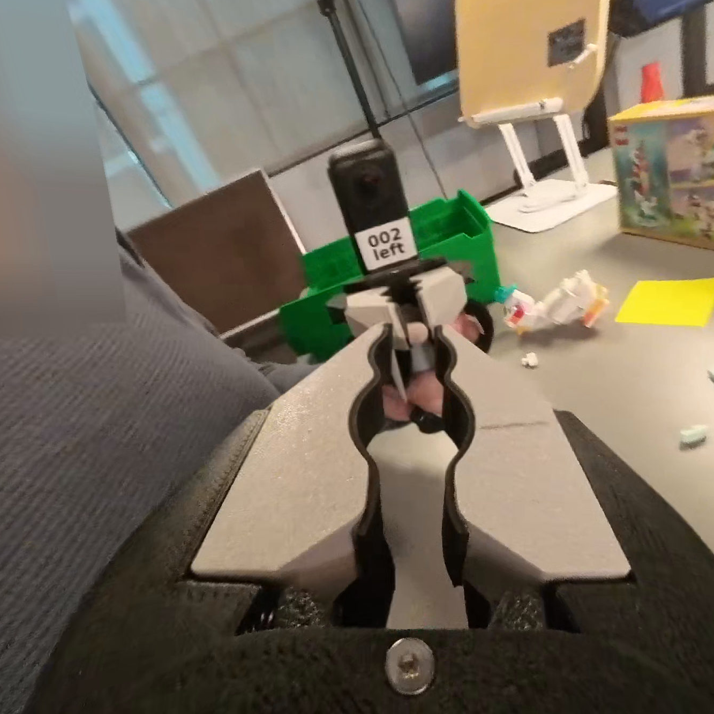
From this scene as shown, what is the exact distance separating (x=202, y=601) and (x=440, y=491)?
0.296 metres

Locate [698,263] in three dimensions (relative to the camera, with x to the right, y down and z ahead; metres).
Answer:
(0.367, -0.100, 0.419)

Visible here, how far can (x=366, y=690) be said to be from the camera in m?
0.047

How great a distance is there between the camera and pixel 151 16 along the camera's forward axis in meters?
2.587

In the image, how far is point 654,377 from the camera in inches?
12.91

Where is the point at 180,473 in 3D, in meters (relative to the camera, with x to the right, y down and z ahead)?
(-0.095, 0.065, 0.253)

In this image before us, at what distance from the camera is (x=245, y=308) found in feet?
10.153

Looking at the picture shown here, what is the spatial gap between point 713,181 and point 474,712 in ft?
1.742

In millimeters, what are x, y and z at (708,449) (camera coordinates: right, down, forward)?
(237, 63, 258)

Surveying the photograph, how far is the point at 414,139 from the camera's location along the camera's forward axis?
2843 mm

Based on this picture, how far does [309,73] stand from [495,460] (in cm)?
315.5

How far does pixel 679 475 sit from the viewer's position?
0.835 feet

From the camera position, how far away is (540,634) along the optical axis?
4.9 centimetres

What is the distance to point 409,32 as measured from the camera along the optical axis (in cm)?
140.1

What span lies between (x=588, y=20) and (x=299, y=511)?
68.4 cm

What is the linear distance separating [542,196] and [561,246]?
0.736ft

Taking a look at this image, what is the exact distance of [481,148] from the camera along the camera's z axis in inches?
113.54
